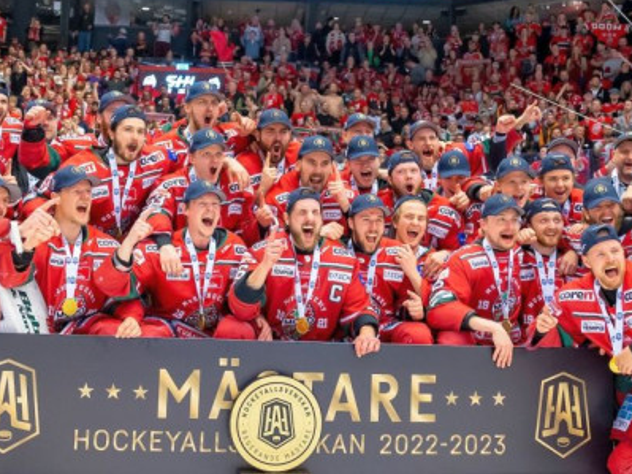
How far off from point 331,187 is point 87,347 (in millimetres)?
2428

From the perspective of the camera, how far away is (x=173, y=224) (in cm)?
618

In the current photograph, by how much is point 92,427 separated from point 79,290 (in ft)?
3.09

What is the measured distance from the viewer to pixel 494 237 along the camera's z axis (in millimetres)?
5826

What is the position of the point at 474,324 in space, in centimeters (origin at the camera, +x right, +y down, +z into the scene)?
(90, 50, 529)

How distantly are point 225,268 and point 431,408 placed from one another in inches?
57.5

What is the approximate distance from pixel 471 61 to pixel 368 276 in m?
18.0

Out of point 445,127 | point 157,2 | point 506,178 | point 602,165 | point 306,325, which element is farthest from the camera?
point 157,2

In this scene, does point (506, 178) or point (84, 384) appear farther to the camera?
point (506, 178)

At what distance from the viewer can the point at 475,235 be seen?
651cm

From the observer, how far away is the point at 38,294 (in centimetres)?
524

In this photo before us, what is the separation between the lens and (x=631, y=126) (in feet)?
50.5

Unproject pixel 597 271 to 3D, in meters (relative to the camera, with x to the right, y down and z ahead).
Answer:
(1.55, 0.19, 5.13)

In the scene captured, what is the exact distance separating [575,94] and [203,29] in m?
9.85

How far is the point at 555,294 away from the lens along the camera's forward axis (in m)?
5.78

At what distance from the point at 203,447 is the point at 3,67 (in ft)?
58.8

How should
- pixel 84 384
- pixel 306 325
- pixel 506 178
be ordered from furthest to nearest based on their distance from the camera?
pixel 506 178, pixel 306 325, pixel 84 384

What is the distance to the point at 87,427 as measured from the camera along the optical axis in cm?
463

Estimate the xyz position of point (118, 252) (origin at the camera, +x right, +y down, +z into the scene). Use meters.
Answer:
(-1.11, 0.09, 5.11)

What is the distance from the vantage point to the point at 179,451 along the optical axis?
4701 mm

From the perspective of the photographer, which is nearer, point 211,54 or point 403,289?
point 403,289

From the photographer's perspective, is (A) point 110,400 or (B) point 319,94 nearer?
(A) point 110,400

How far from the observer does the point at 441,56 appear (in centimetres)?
2442
